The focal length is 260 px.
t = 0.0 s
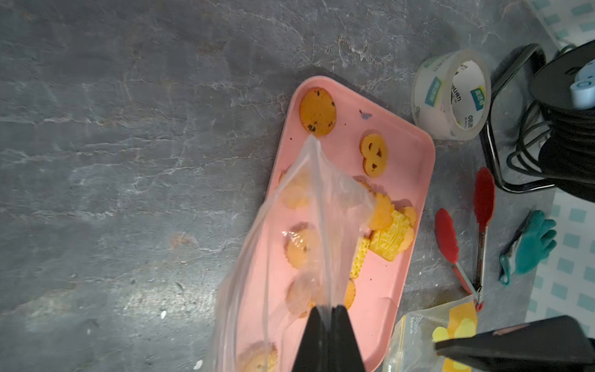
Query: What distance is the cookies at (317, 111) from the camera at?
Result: around 25.3 centimeters
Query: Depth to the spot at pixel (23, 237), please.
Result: around 18.9 centimeters
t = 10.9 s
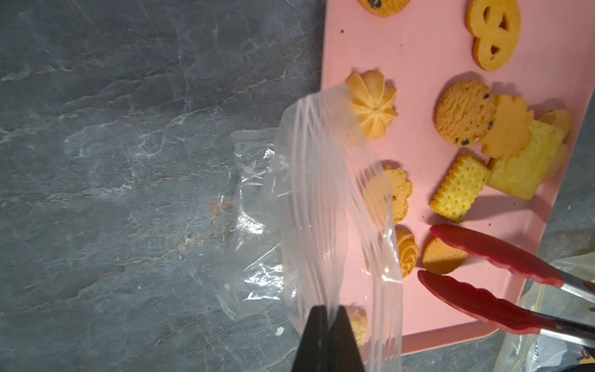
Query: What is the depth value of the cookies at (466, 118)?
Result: around 16.3 centimeters
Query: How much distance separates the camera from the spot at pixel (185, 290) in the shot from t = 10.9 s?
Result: around 19.0 centimeters
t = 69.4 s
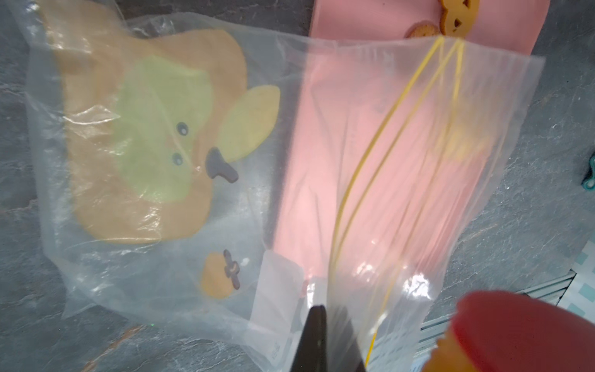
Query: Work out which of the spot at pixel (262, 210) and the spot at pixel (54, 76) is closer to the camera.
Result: the spot at pixel (54, 76)
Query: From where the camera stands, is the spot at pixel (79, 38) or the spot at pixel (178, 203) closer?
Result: the spot at pixel (79, 38)
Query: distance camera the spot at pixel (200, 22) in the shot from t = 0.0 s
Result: around 20.7 centimeters
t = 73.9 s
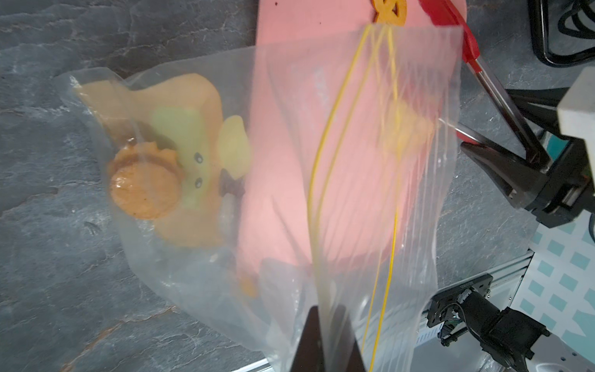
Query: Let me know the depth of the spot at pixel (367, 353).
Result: around 40.4 centimeters
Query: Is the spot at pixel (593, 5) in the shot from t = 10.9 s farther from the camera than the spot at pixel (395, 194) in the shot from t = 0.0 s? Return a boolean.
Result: false
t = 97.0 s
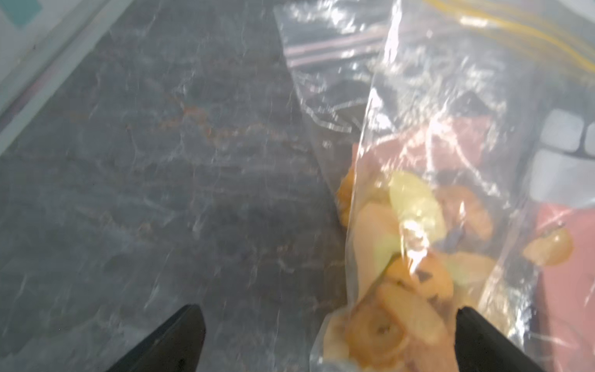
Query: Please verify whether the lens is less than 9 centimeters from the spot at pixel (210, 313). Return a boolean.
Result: false
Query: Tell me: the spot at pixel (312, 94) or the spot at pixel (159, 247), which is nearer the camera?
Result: the spot at pixel (159, 247)
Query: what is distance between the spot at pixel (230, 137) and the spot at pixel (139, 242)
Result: around 8.3 centimeters
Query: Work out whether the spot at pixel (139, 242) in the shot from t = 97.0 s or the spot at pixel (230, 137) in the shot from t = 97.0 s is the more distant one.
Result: the spot at pixel (230, 137) in the shot from t = 97.0 s
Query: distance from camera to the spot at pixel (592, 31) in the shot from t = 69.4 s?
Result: around 25.5 centimeters
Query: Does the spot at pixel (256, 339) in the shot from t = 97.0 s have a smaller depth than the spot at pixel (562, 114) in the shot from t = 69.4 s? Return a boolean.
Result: true
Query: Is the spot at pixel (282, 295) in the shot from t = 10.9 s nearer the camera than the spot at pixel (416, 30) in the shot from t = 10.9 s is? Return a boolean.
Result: false
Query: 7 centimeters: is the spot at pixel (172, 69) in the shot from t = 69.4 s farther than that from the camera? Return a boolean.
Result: true
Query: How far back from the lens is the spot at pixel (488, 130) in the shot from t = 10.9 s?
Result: around 16.5 centimeters
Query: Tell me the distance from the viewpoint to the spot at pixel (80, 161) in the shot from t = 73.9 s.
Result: around 18.7 centimeters
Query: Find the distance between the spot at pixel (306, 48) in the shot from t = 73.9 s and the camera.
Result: around 20.8 centimeters
